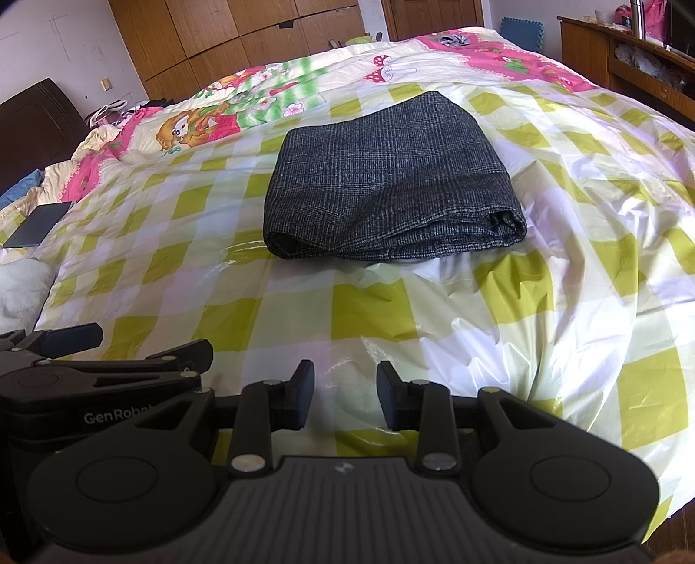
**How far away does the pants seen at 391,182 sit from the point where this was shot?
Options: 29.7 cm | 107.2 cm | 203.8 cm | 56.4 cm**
29.7 cm

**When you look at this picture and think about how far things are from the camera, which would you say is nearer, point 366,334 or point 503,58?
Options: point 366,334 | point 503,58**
point 366,334

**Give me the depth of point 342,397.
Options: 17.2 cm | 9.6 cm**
17.2 cm

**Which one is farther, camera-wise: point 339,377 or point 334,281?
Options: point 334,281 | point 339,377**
point 334,281

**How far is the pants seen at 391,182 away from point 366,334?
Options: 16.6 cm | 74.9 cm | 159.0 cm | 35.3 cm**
16.6 cm

